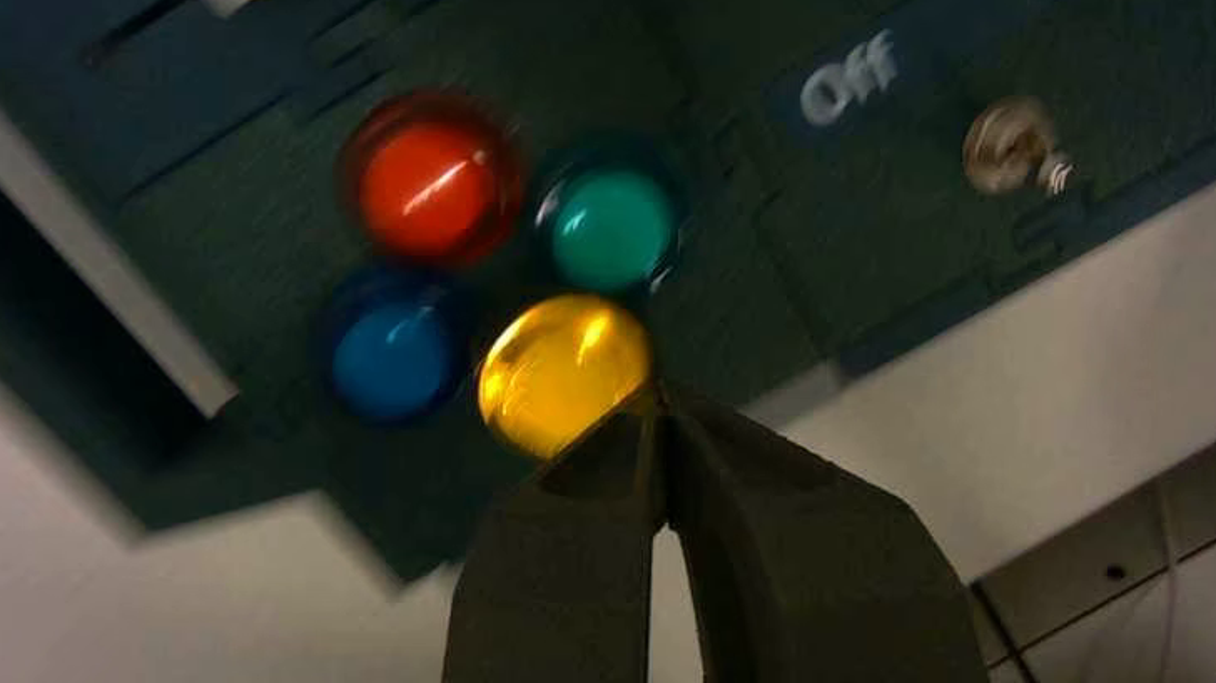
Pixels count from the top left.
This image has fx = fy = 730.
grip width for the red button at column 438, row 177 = 3 centimetres.
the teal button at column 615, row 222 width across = 2 centimetres.
